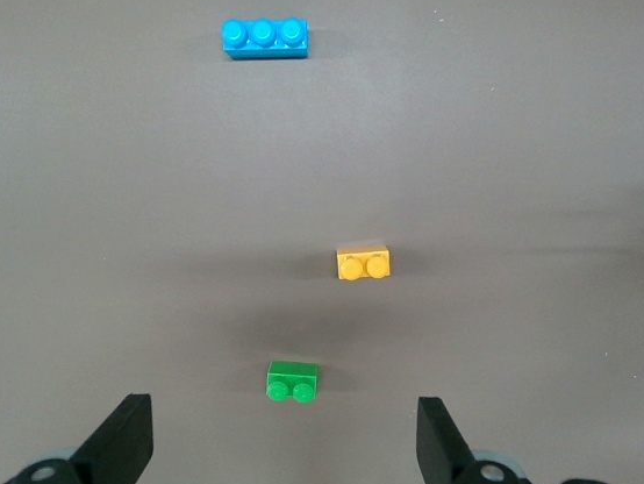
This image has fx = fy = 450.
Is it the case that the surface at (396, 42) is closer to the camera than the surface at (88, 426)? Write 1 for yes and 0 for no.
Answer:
1
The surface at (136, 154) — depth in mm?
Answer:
~558 mm.
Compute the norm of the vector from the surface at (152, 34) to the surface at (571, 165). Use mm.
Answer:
~539 mm.
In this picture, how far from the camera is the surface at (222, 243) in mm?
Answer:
~579 mm.
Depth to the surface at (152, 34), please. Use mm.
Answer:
~533 mm.
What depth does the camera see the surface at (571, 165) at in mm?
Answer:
~563 mm.
